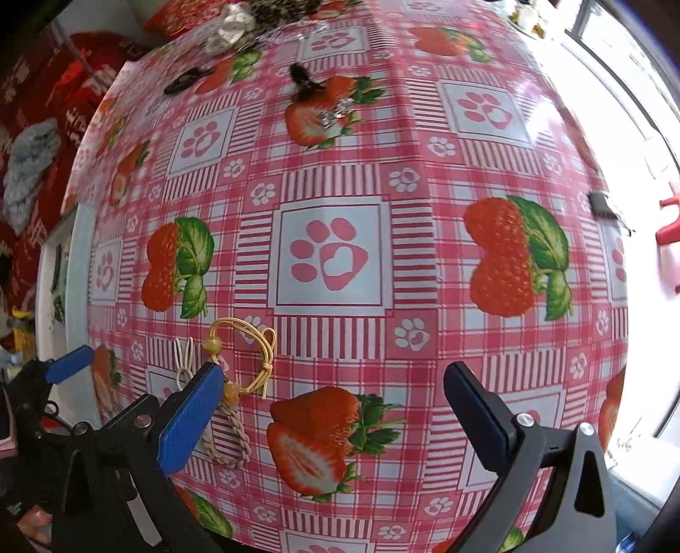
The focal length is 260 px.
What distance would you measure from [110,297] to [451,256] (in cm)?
31.2

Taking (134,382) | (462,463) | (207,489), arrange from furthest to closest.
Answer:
(134,382) → (207,489) → (462,463)

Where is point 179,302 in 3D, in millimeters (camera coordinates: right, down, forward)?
(-118, 9, 178)

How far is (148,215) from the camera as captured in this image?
0.200 m

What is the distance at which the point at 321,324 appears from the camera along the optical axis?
15.2 cm

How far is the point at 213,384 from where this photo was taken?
10.3cm

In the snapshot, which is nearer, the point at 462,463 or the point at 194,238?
the point at 462,463

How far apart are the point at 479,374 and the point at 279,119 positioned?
236 millimetres

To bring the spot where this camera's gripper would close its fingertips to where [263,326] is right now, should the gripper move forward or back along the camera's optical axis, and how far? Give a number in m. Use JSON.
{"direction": "forward", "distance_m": 0.032}

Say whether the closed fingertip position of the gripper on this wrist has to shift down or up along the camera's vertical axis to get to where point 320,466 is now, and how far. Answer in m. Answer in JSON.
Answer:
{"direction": "down", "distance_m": 0.078}

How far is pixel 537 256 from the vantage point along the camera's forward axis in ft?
0.427

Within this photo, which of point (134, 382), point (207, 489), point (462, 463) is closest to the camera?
point (462, 463)

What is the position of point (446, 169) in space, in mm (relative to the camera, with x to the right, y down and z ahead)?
(75, -79, 148)

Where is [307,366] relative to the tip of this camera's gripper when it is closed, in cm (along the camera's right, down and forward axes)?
(-1.6, 0.9, 2.3)

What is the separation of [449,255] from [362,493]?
163 millimetres

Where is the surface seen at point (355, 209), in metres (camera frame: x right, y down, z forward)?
(0.014, -0.050, 0.157)

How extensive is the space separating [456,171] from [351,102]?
9.9cm

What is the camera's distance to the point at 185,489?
0.162 m

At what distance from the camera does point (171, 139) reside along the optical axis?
210 mm

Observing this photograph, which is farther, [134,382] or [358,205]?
[134,382]

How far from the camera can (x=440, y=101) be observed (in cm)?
15.4

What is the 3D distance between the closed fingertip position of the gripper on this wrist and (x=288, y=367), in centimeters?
4.0

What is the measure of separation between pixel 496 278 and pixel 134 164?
37.8 centimetres

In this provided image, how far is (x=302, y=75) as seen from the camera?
158 mm

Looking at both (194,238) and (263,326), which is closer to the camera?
(263,326)

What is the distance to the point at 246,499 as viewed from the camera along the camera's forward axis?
0.492 ft

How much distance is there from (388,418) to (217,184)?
0.208 metres
